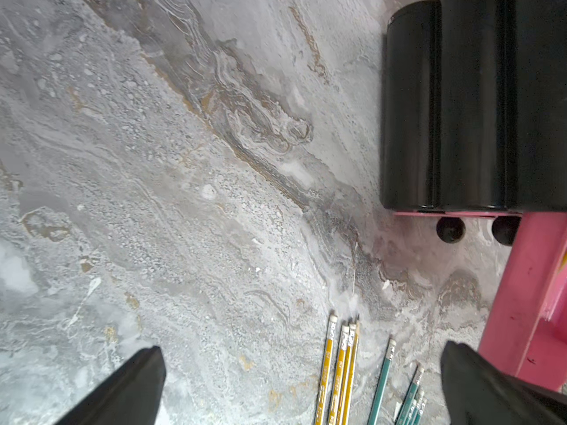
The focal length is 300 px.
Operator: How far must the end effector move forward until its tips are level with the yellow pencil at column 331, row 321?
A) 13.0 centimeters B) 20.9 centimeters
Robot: A)
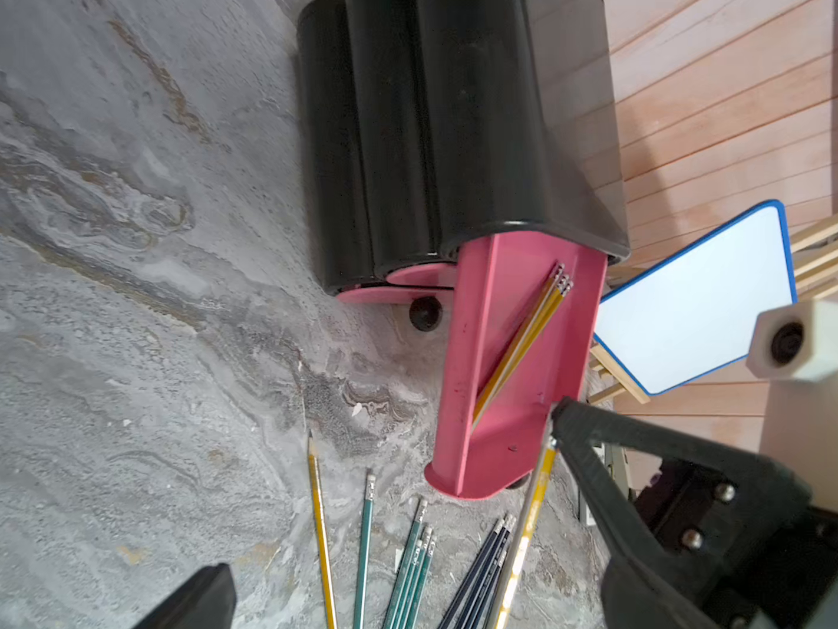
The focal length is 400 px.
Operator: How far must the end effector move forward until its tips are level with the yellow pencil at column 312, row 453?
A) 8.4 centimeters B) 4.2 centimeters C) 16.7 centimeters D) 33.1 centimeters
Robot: C)
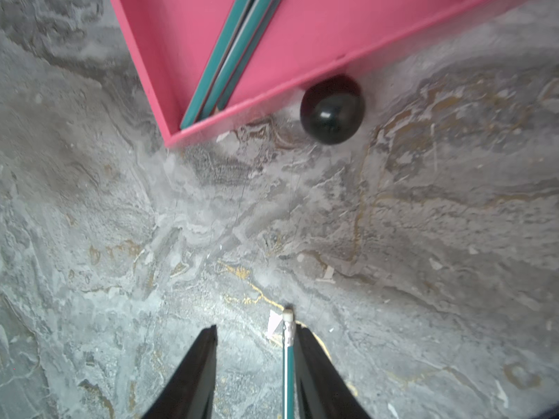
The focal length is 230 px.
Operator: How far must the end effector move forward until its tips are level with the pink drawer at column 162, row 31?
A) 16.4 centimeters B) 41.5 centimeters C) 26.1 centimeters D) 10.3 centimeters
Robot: D)
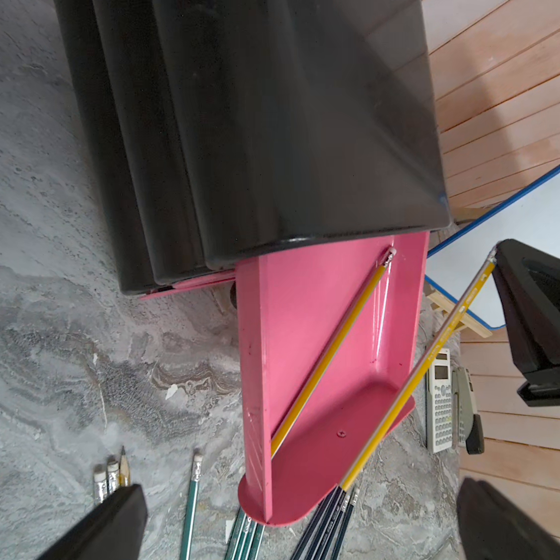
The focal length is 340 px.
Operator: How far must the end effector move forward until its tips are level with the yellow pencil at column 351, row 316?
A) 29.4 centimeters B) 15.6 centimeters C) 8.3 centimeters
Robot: B)
